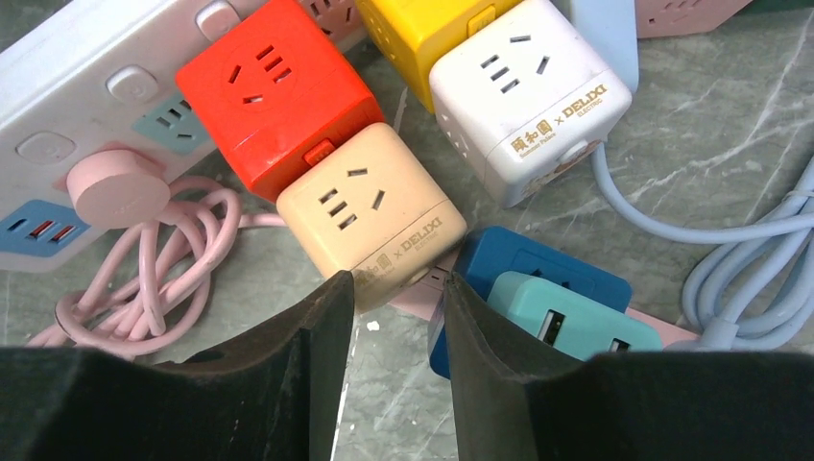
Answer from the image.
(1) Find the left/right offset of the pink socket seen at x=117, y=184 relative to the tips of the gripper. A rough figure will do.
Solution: It comes to 12 centimetres left.
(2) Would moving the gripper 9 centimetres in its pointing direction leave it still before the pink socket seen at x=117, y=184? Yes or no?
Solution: No.
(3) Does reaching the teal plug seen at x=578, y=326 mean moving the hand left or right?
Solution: That's right.
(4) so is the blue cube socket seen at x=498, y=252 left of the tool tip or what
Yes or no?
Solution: No.
